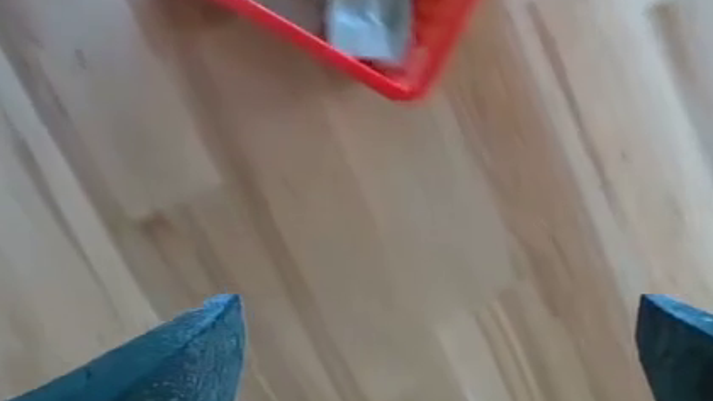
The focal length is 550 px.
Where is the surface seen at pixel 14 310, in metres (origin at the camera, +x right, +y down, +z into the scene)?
(-0.119, 0.038, 0.199)

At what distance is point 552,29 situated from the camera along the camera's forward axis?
21.3 centimetres

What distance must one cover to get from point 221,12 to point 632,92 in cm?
16.2

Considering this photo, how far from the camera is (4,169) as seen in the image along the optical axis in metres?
0.197

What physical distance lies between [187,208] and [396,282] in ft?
0.268

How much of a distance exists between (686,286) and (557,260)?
0.201ft

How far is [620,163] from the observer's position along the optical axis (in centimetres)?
21.8

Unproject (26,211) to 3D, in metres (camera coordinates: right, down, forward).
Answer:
(-0.114, 0.004, 0.198)

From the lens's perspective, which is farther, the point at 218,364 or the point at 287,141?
the point at 287,141

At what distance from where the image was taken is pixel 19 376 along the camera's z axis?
0.200 meters

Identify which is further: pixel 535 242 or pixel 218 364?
pixel 535 242

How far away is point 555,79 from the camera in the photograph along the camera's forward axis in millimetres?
214

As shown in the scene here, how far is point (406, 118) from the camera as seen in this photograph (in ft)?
0.687

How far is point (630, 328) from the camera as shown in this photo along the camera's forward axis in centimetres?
22.2

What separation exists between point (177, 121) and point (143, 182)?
0.081 ft

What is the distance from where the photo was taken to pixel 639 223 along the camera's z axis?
0.723ft

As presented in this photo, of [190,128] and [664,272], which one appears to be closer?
[190,128]

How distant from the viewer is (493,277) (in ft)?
0.707

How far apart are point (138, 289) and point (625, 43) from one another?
0.689ft

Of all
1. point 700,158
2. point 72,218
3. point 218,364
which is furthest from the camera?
point 700,158

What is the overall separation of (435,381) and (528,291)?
0.052 m

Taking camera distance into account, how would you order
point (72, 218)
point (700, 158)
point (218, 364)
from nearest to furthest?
point (218, 364)
point (72, 218)
point (700, 158)

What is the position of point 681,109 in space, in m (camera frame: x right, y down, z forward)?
(0.135, -0.038, 0.220)
